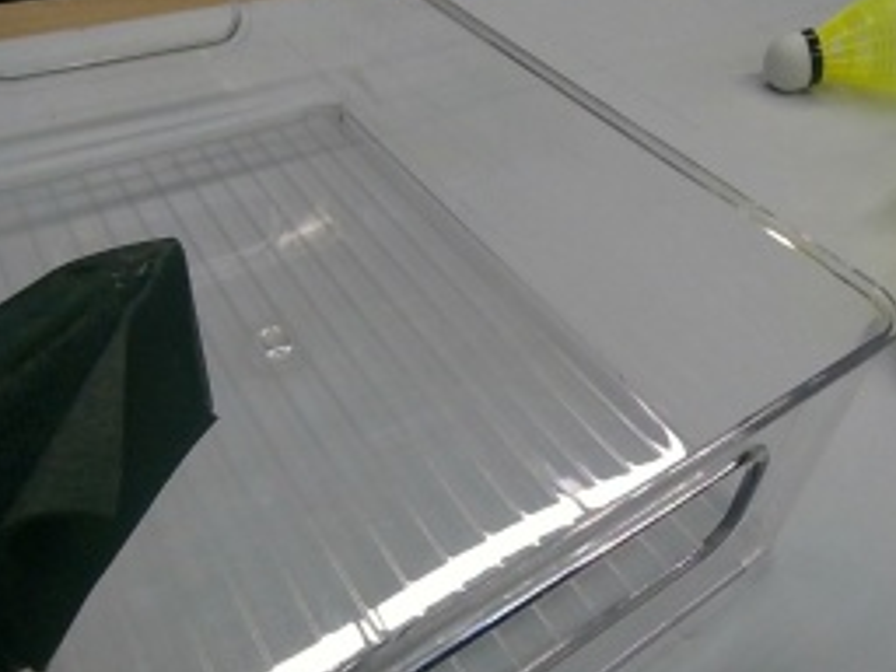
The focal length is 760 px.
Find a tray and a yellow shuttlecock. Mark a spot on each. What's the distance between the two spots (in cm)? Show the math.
Tray: at (537, 344), depth ≈ 23.2 cm
Yellow shuttlecock: at (887, 43), depth ≈ 35.3 cm
Gap in the image plane ≈ 21.2 cm
Depth gap = 35.3 - 23.2 = 12.1 cm
Total distance = √(gap in the image plane² + depth gap²) = √(21.2² + 12.1²) = 24.4 cm
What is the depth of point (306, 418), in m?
0.203
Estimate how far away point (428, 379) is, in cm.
21.7
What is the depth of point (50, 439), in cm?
6.1
